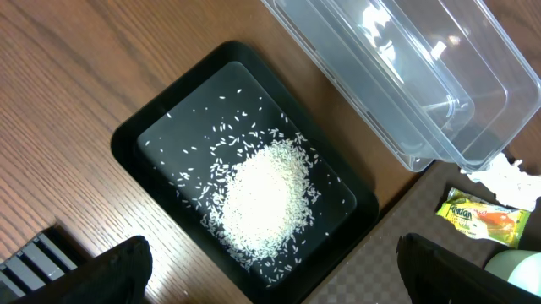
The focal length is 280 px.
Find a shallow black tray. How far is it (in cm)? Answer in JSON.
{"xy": [347, 219], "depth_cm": 35.6}
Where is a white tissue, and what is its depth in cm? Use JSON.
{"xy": [516, 187], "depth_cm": 38.3}
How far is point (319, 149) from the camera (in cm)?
35.3
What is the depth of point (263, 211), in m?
0.340
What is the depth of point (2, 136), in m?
0.302
